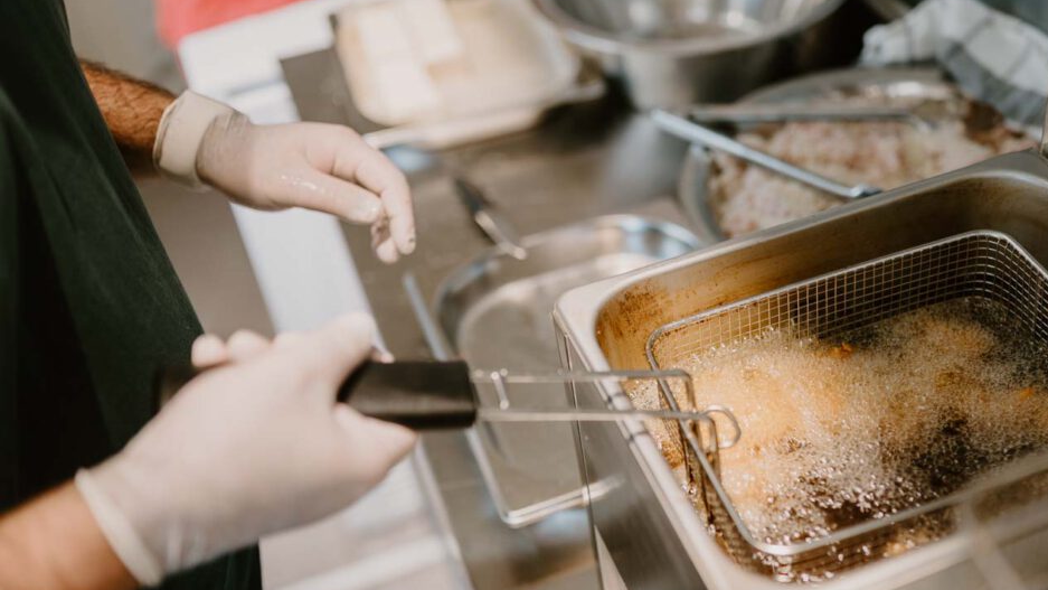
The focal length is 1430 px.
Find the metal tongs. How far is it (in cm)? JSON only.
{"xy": [756, 157], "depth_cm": 103.9}
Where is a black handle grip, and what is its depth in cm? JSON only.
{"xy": [385, 391], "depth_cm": 62.6}
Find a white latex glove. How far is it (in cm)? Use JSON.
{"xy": [244, 451], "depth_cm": 64.5}
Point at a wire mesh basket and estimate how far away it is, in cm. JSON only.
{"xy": [872, 308], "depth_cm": 72.4}
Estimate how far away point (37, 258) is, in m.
0.741
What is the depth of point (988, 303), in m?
0.730
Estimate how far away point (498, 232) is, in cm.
105.8
